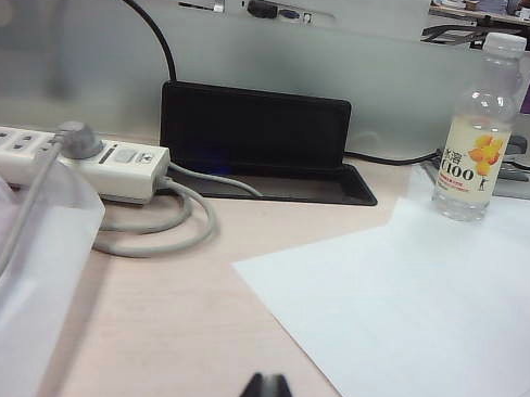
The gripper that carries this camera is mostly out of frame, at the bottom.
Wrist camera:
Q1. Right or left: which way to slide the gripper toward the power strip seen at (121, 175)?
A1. Left

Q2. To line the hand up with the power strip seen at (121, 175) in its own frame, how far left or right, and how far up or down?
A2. 17.4 cm to the left; 13.4 cm down

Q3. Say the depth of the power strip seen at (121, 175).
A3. 45.6 cm

